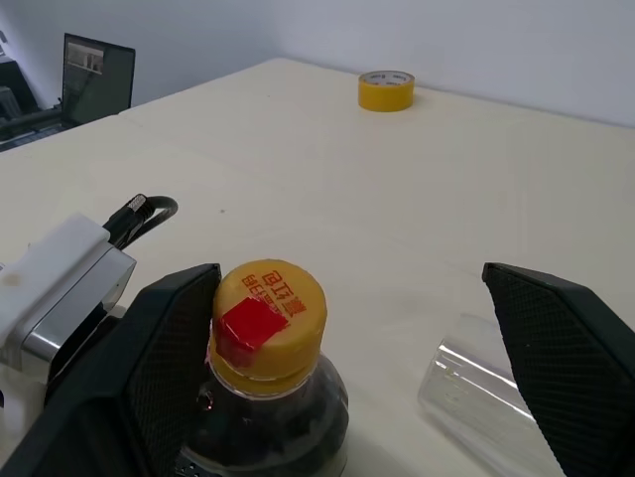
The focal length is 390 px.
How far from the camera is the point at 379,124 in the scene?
0.572 m

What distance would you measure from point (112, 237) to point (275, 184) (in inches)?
12.74

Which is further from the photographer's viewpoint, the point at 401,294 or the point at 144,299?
the point at 401,294

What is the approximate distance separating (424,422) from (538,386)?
0.177 metres

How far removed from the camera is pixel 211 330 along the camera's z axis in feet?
0.317

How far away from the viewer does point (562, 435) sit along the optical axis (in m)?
0.072

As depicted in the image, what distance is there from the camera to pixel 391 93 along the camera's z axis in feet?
1.922

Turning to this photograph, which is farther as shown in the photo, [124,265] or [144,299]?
[124,265]

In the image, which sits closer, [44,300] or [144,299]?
[144,299]

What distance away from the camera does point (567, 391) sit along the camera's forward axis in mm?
70

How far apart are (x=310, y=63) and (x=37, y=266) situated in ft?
2.619

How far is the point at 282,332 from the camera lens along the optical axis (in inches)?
3.53

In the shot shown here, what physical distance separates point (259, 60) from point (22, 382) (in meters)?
0.888

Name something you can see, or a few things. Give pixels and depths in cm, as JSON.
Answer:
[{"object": "yellow cap", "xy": [270, 316], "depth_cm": 9.3}]

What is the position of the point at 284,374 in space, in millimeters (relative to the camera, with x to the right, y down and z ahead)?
(-7, 33, 94)

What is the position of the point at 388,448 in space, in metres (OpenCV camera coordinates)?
(0.044, 0.122, 0.224)

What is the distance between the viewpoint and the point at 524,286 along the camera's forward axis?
85 mm

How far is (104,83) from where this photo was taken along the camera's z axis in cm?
88.4
